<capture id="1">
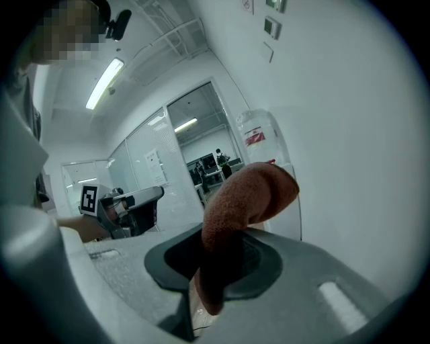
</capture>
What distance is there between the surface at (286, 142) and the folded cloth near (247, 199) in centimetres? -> Around 72.2 cm, point to point.
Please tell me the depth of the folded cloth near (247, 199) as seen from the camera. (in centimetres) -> About 8.2 cm from the camera.
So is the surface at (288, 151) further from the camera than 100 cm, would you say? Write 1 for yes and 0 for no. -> 0
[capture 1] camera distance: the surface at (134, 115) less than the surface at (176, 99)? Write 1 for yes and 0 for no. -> 0
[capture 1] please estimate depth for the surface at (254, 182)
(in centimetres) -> I'd say 8.6 cm.
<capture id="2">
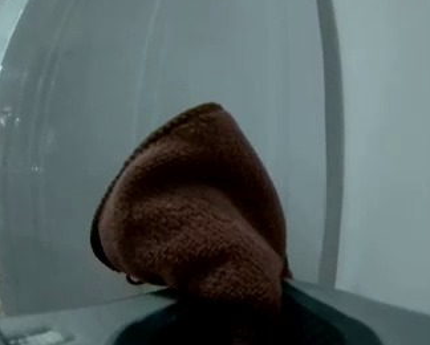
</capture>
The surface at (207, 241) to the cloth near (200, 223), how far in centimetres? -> Around 0.7 cm.
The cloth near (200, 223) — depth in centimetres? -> Looks like 7.8 cm.
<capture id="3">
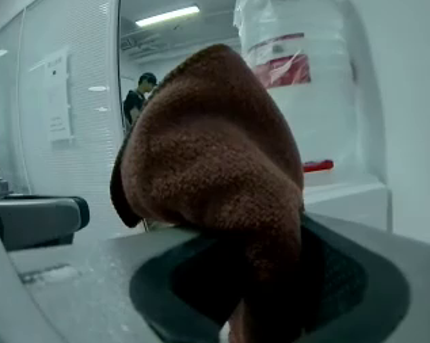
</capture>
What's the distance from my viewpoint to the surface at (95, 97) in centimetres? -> 128.1 cm or so.
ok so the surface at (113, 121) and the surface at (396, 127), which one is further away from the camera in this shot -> Looks like the surface at (113, 121).
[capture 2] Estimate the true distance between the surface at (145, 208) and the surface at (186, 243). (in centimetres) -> ~2.2 cm
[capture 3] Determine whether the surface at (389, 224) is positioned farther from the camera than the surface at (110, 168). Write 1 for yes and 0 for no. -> 0
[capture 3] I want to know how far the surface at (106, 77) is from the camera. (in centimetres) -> Somewhere near 122.3 cm.
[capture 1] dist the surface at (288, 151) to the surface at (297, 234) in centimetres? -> They're about 73.2 cm apart.
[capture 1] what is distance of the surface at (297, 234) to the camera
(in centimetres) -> 67.1 cm from the camera.
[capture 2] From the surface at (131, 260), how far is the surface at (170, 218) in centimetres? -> That's roughly 2.9 cm.
